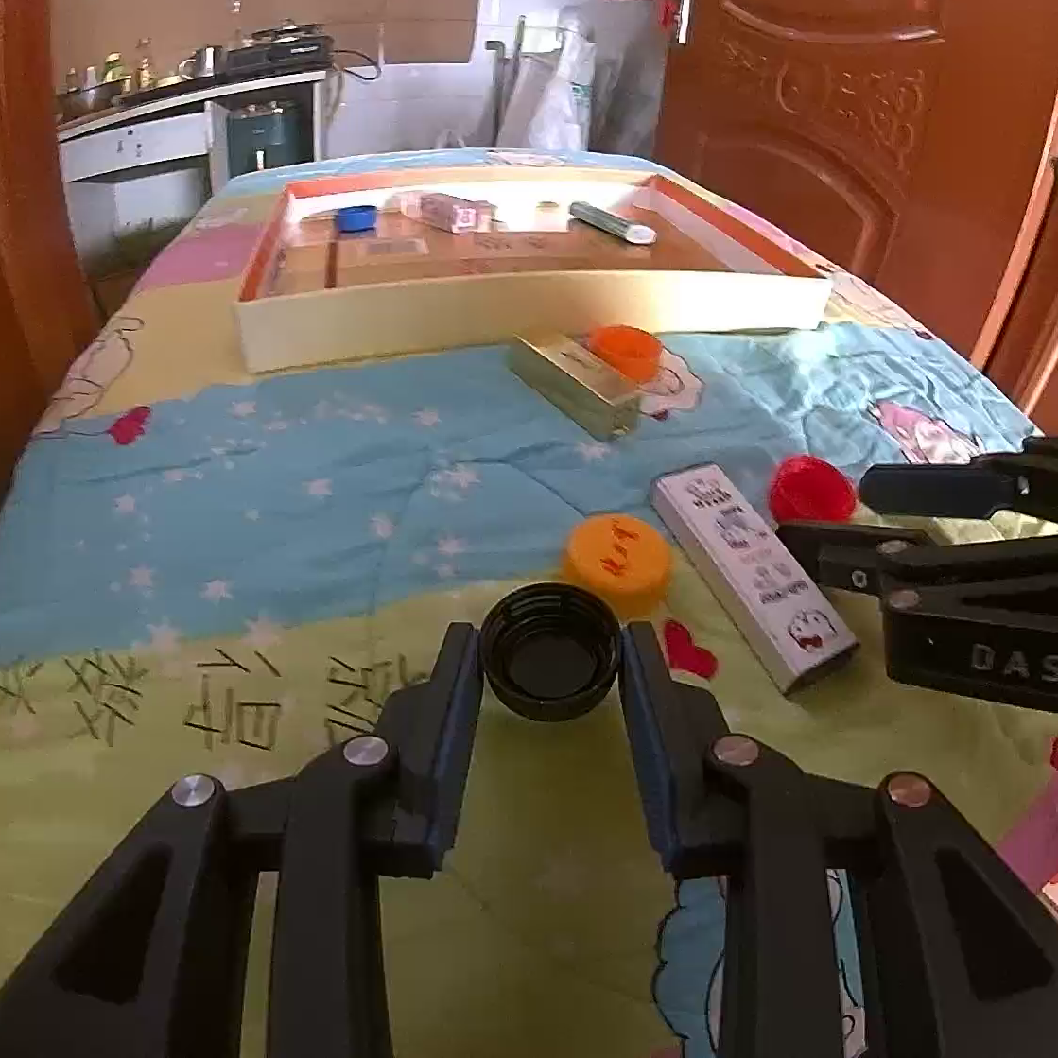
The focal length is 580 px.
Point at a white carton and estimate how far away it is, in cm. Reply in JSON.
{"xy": [751, 574], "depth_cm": 15.3}
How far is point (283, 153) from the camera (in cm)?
139.6
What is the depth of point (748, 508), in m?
0.173
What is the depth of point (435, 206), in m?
0.346
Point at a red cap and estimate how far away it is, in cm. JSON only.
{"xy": [812, 489], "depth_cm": 18.2}
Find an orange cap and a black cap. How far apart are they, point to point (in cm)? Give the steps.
Orange cap: pixel (618, 564), depth ~ 15.2 cm
Black cap: pixel (552, 667), depth ~ 12.1 cm
Gap across the image ~ 2.5 cm
Depth gap = 15.2 - 12.1 = 3.1 cm
Total distance = sqrt(gap across the image**2 + depth gap**2) = sqrt(2.5**2 + 3.1**2) = 4.0 cm
